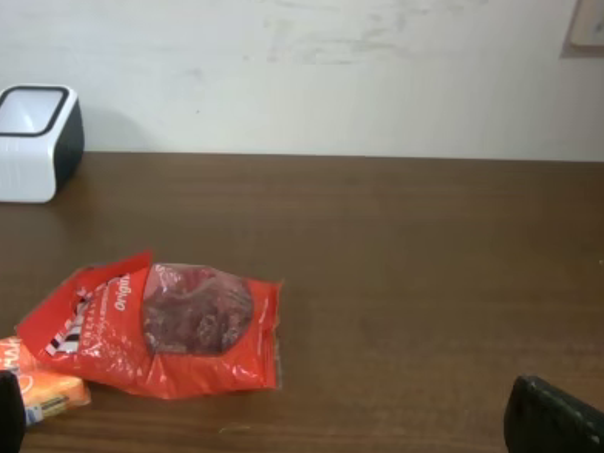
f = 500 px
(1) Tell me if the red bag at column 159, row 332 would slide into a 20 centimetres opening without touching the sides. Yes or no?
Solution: Yes.
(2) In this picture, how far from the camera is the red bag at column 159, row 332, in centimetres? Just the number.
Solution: 30.7
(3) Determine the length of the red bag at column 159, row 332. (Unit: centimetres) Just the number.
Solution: 14.3
